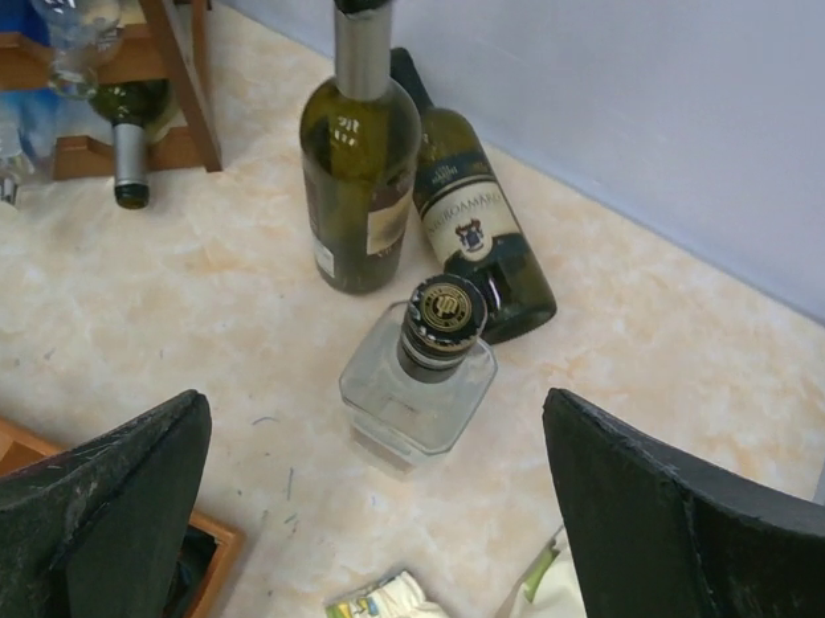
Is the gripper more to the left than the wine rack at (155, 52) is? Nope.
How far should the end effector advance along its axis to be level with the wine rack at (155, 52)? 33.5 centimetres.
